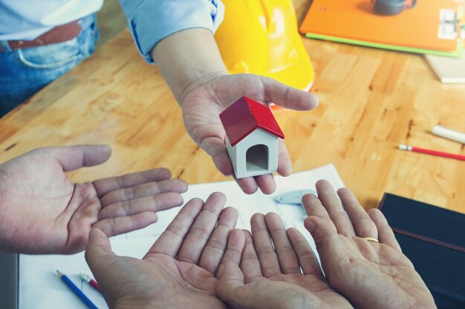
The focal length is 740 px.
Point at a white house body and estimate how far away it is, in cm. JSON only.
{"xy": [254, 154], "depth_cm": 58.4}
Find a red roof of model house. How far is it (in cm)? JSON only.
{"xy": [248, 120], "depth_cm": 53.1}
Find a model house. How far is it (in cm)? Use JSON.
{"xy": [251, 138], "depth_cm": 53.4}
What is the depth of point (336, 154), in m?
0.661
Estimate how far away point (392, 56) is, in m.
0.792
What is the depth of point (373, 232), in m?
0.549
